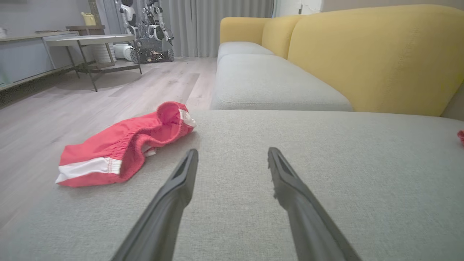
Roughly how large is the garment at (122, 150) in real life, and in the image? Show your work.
Actual span ≈ 23.9 cm
Endpoints: (55, 181), (193, 119)
Span in pixels = sqrt((193 - 55)^2 + (181 - 119)^2) = 151 px
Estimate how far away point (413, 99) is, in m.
0.60
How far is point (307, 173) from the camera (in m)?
0.28
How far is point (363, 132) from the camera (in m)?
0.38
